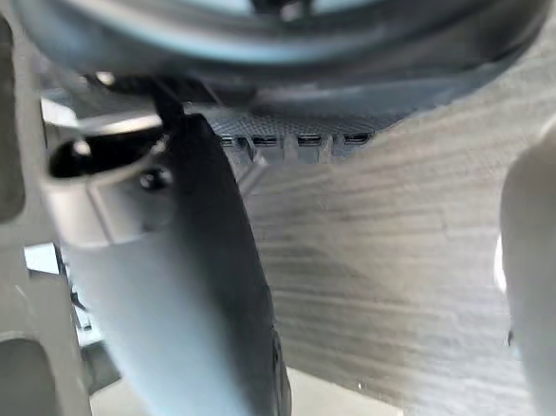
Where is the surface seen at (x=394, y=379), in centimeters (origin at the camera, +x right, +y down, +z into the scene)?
(28.7, 42.8, 68.7)

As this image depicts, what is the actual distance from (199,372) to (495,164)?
623 millimetres

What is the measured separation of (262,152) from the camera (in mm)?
119

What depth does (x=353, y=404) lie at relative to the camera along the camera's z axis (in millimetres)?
701

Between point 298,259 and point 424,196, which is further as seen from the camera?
point 298,259

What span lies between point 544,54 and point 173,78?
64.6cm

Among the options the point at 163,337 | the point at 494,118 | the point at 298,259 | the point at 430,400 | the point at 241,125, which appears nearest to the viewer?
the point at 163,337

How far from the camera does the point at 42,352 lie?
257mm

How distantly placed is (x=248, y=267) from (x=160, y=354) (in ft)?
0.085

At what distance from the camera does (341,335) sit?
782 millimetres

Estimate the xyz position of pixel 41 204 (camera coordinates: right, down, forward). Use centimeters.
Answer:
(-23.2, -0.3, 28.4)

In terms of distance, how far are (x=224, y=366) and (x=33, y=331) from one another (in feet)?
0.948

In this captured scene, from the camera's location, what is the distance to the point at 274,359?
80 millimetres

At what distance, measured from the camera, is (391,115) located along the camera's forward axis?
7.5 cm

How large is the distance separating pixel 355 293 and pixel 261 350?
2.374 feet

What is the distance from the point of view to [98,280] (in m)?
0.055

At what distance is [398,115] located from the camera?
0.075 metres

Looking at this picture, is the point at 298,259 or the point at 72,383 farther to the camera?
the point at 298,259

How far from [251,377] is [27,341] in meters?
0.286

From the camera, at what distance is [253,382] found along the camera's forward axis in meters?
0.071

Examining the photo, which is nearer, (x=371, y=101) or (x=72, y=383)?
(x=371, y=101)

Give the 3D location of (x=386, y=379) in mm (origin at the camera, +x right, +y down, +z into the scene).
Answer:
(273, 436, 701)

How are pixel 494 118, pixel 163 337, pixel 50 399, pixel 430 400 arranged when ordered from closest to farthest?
1. pixel 163 337
2. pixel 50 399
3. pixel 494 118
4. pixel 430 400
